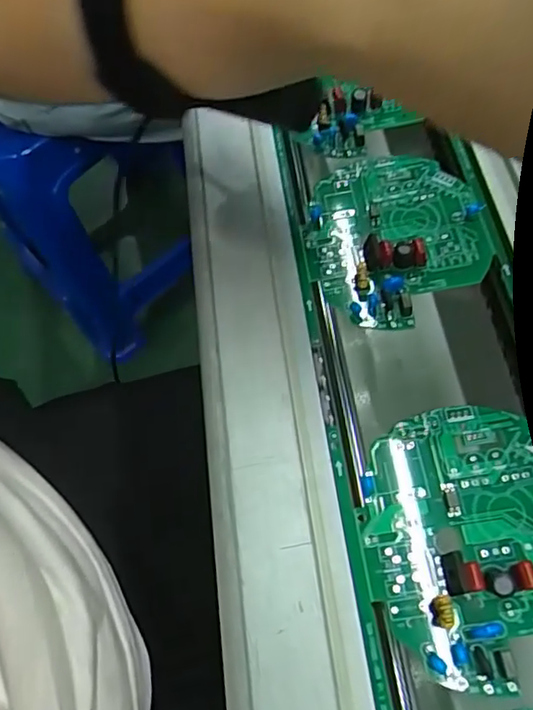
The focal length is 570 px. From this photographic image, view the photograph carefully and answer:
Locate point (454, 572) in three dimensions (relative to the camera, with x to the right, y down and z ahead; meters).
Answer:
(0.066, 0.076, 0.199)

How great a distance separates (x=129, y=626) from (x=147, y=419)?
0.480 feet

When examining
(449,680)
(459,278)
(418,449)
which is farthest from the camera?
(459,278)

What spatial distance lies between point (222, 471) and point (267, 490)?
2.0 cm

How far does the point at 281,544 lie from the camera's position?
0.681 ft

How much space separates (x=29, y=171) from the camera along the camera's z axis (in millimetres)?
753

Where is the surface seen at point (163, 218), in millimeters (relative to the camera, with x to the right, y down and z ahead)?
(-269, -355, 1481)

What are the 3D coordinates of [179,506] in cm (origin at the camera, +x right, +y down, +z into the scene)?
(-6.4, 11.2, 42.0)

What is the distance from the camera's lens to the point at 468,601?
20.1cm

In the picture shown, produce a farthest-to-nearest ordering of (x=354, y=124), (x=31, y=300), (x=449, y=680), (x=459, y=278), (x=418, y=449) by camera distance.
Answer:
1. (x=31, y=300)
2. (x=354, y=124)
3. (x=459, y=278)
4. (x=418, y=449)
5. (x=449, y=680)

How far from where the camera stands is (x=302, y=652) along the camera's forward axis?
192 mm

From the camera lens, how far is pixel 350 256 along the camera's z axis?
271 mm

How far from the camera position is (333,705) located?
185 mm

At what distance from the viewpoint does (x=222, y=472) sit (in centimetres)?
22.5

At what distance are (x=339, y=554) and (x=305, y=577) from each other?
1.7cm

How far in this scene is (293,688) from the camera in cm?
18.8

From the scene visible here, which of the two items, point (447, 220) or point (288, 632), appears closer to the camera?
point (288, 632)

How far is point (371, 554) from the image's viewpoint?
21.4 centimetres

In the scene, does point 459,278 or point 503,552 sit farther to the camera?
point 459,278

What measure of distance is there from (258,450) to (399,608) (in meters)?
0.077

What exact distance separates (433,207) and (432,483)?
0.451 ft

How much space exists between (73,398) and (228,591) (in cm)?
26.6

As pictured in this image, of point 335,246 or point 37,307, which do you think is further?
point 37,307
